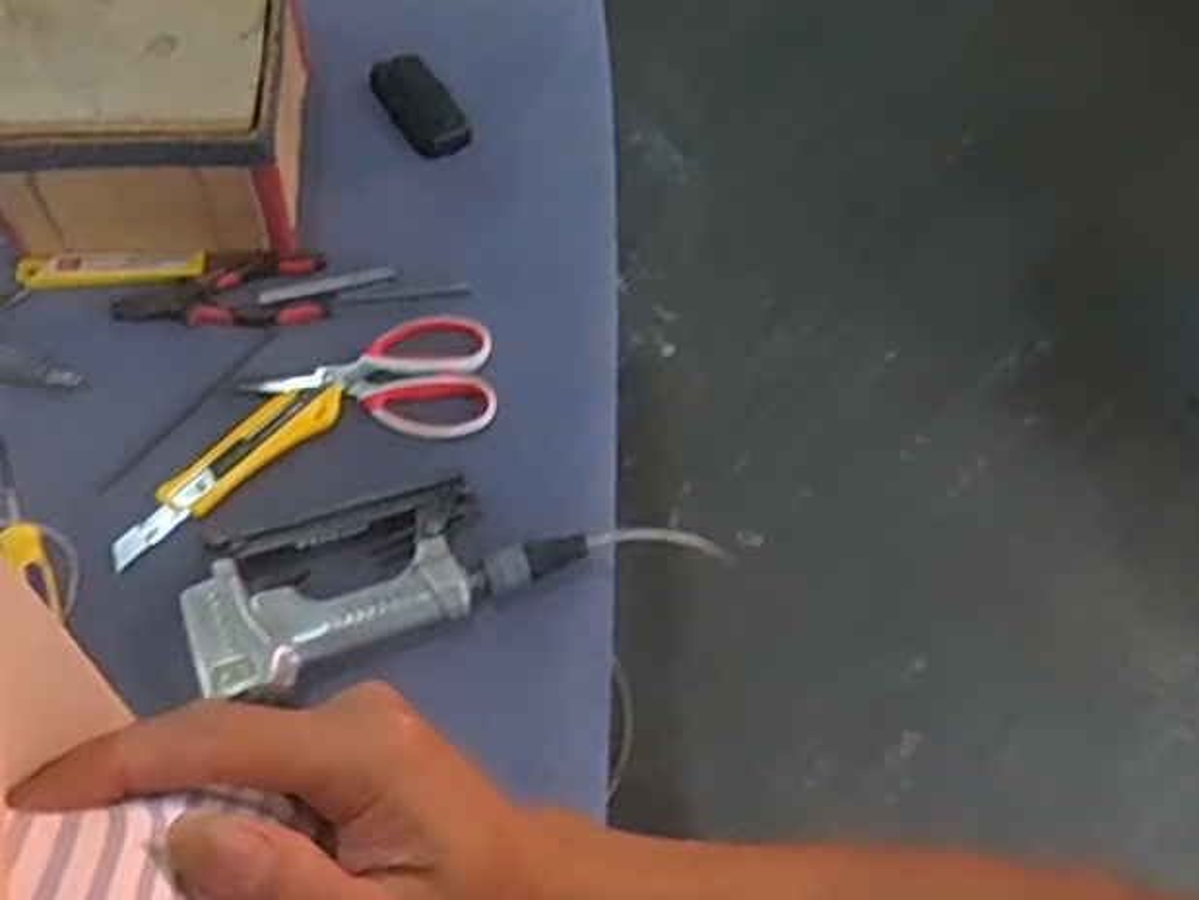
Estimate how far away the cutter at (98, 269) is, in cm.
84.8
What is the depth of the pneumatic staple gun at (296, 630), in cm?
71.9
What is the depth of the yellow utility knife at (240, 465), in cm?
76.2
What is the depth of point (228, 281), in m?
0.824
